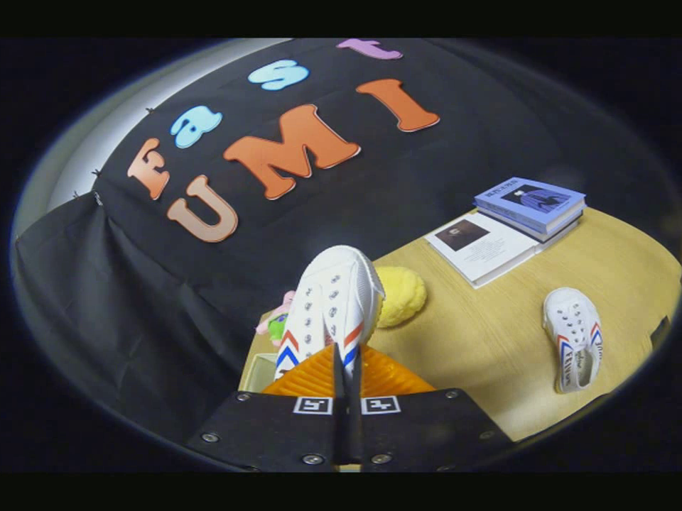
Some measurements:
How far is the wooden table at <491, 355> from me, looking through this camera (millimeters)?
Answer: Around 253mm.
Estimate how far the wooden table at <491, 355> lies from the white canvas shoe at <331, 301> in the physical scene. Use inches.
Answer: About 10.8in.
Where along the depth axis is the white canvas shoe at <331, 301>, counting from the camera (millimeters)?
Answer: Close to 150mm.
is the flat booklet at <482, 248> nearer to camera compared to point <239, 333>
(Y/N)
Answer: Y.
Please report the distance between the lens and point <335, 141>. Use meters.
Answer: I'd say 0.614m.
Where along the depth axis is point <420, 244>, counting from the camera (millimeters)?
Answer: Looks like 648mm.
